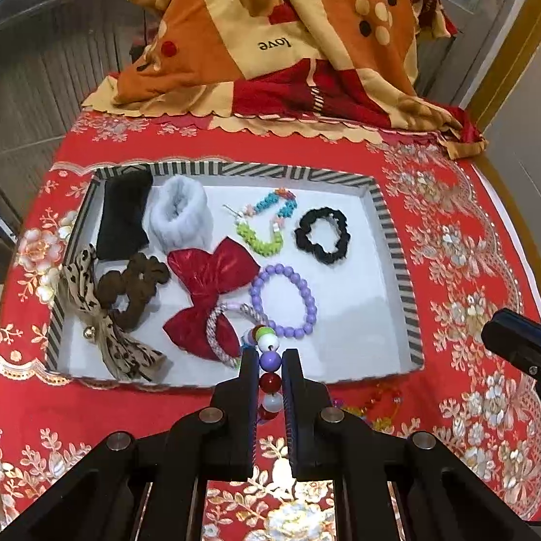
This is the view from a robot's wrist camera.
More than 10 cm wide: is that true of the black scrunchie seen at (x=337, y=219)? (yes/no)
no
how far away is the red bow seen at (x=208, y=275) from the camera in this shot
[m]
Approximately 0.257 m.
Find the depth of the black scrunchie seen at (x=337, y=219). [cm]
Approximately 31.5 cm.
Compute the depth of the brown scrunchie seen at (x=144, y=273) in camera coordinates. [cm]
Approximately 25.7 cm.
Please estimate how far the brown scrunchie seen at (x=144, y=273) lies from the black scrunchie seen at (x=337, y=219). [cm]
20.8 cm
